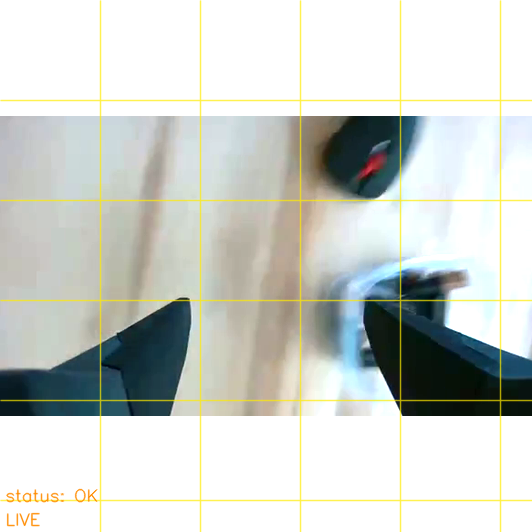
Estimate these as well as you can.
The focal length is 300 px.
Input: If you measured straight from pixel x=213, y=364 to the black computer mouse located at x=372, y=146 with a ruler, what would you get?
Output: About 18.5 cm, straight-line.
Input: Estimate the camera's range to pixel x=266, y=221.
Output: The camera is 20.7 cm from pixel x=266, y=221.
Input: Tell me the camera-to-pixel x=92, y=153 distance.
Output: Somewhere near 15.7 cm.
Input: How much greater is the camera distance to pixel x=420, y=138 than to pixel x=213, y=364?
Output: Depth difference is 5.8 cm.
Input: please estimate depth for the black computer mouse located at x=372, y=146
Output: 20.3 cm.
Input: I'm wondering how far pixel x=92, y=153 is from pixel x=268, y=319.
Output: Looks like 15.2 cm.
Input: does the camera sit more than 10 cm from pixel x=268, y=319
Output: yes
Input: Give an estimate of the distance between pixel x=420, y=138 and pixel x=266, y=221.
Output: ~16.5 cm
